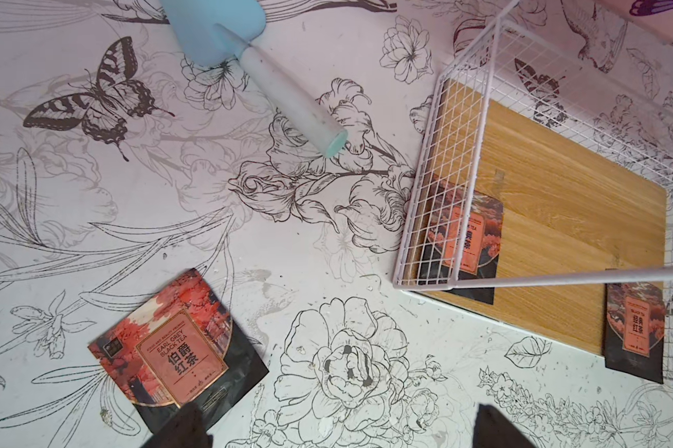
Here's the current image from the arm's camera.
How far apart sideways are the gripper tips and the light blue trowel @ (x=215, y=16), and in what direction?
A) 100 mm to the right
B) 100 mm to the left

B) 100 mm to the left

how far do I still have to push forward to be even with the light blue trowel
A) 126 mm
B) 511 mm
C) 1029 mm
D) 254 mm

D) 254 mm

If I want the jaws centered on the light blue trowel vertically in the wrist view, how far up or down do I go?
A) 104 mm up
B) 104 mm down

A) 104 mm up

